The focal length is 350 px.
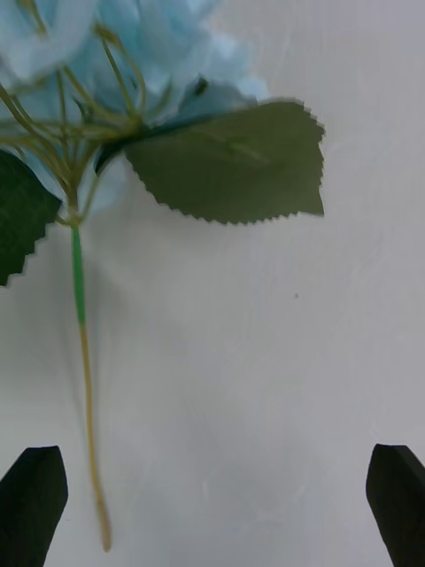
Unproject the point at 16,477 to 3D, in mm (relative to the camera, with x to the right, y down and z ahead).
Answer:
(-46, 46, 82)

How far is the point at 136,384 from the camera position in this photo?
199mm

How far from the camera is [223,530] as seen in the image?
21.2 cm

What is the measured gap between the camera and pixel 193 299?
0.187 meters

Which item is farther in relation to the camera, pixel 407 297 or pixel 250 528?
pixel 250 528

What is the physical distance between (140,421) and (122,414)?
0.037 feet

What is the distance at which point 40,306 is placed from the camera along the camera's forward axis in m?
0.196

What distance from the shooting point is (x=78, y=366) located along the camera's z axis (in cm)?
20.0

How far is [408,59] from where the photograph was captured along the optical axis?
0.521ft

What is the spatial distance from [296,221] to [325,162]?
1.23 inches

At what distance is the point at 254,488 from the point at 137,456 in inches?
2.84

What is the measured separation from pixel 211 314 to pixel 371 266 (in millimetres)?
86

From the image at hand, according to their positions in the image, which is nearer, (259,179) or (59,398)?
(259,179)

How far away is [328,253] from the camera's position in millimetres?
177

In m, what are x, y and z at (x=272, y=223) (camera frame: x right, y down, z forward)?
(0.033, -0.031, 0.177)

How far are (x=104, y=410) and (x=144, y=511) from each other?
0.071 metres

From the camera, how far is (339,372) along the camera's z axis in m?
0.188

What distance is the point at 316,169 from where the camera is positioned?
0.170m

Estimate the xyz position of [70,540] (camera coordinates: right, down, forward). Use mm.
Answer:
(-89, 167, 224)

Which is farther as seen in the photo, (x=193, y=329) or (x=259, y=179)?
(x=193, y=329)

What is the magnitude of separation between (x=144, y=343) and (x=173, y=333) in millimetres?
17
